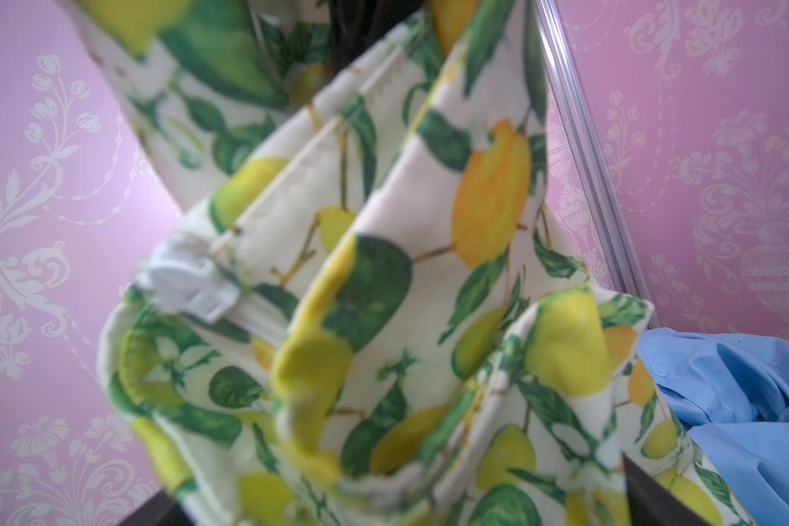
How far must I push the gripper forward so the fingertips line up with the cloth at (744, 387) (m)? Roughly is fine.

0.14m

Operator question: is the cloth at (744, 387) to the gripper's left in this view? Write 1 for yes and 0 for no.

0

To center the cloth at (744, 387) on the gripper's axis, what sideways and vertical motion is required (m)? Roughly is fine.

0.33m right, 0.15m down

